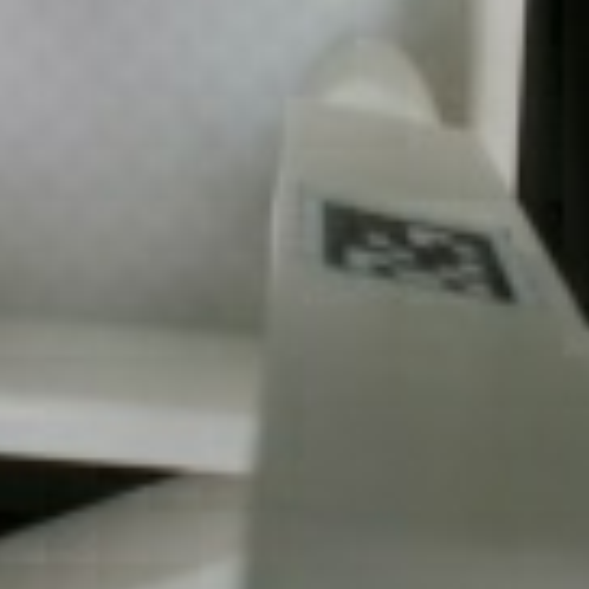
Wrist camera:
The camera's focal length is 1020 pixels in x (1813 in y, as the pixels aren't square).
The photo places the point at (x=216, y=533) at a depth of 19.6 centimeters.
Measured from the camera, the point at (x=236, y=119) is 20.4 centimeters away.
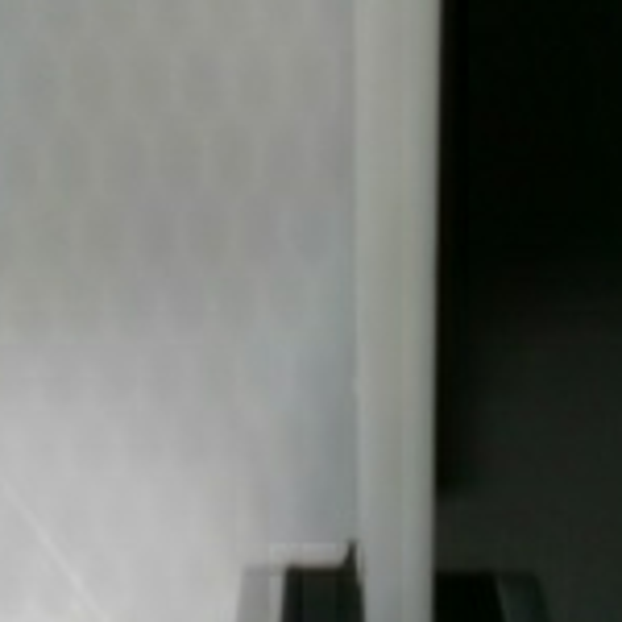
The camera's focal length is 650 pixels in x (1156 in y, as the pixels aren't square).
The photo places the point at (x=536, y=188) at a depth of 9.1 centimeters.
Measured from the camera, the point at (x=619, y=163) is 9.0 centimeters away.
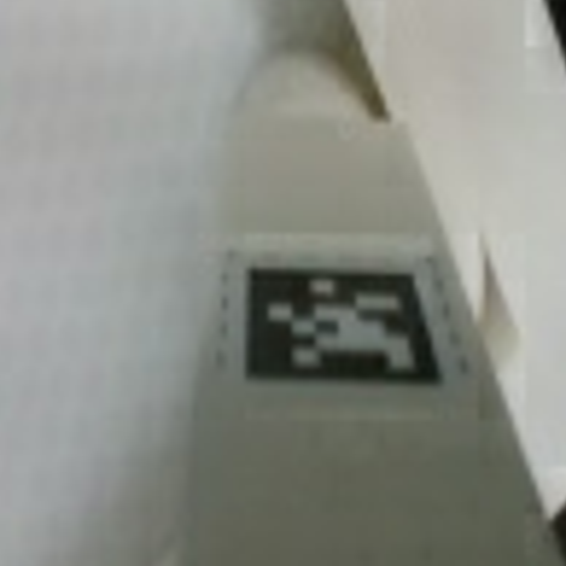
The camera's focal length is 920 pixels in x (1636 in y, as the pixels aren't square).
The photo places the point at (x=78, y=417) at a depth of 19.1 centimeters.
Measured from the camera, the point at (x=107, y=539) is 19.6 centimeters away.
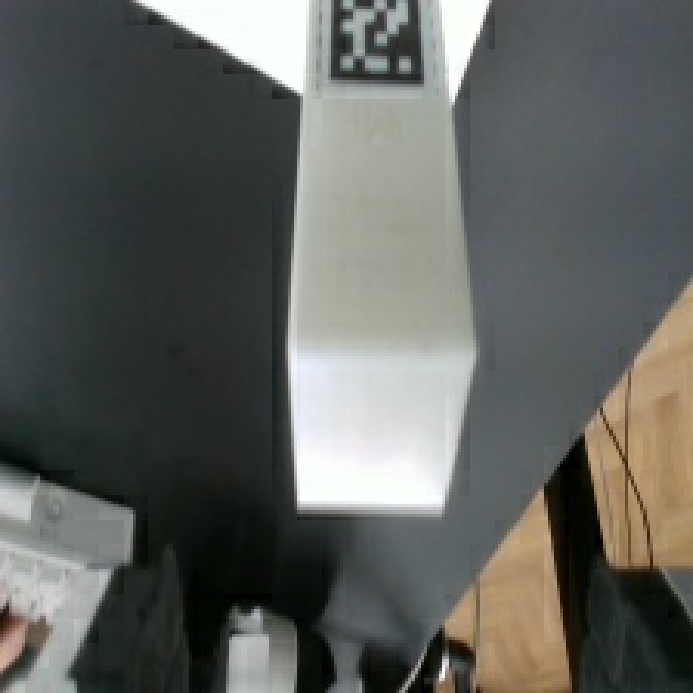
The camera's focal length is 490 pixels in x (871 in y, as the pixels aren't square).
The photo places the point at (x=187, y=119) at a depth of 22.8 centimeters.
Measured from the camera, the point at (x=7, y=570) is 35.9 centimeters away.
